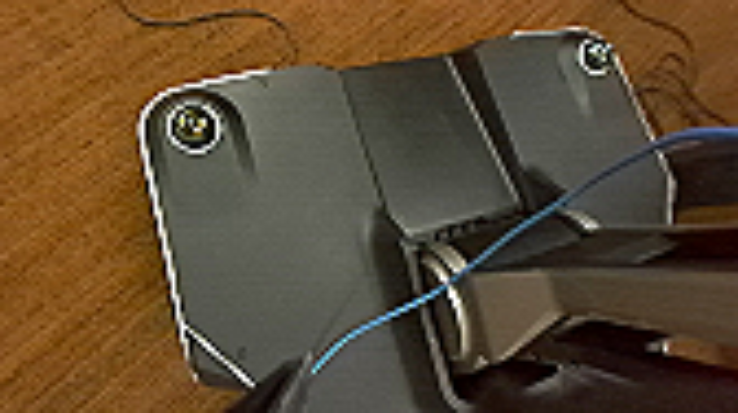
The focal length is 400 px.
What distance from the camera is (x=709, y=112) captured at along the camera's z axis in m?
1.016

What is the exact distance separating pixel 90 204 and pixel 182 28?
332 millimetres

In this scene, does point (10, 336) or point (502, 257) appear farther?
point (10, 336)

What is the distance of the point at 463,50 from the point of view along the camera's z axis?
537 millimetres

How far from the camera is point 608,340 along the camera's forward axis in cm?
26.6

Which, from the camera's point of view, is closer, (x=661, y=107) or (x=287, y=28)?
(x=287, y=28)

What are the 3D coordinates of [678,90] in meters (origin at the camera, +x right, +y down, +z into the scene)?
(0.780, -0.293, 0.998)

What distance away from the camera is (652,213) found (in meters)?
0.543

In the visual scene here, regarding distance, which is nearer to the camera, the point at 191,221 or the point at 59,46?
the point at 191,221

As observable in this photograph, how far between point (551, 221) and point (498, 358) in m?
0.139

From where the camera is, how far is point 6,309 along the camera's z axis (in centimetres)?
58.6

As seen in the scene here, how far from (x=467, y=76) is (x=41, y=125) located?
25.70 inches

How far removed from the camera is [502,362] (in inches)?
14.83

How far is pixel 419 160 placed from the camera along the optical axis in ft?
1.598

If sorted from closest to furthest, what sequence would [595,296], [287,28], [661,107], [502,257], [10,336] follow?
[595,296]
[502,257]
[10,336]
[287,28]
[661,107]

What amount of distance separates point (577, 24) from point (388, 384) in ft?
3.081

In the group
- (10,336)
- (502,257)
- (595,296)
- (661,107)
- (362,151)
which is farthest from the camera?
(661,107)

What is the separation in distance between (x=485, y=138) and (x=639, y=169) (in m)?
0.224

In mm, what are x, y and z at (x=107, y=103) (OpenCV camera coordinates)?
(-425, -169, 648)

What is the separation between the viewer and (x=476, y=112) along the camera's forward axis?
1.730ft

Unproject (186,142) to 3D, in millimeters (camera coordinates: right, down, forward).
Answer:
(-183, -65, 402)

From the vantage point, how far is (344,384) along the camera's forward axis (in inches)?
14.94

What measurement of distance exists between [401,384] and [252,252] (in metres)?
0.195
